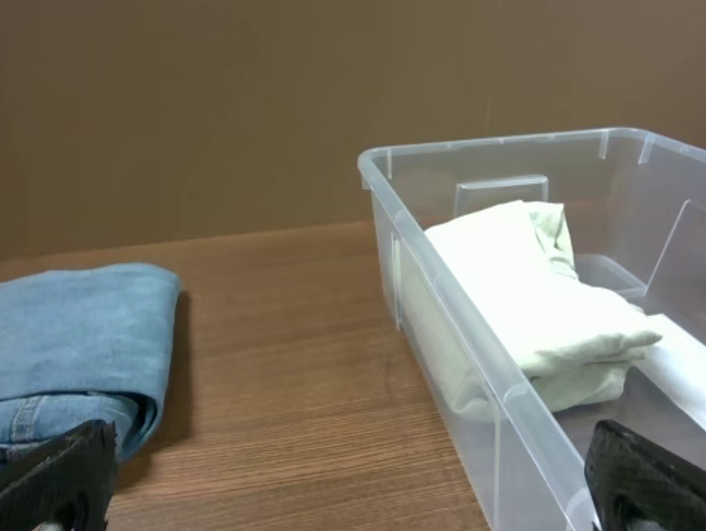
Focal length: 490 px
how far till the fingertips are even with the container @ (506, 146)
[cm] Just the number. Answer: 37.7
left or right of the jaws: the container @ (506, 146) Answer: right
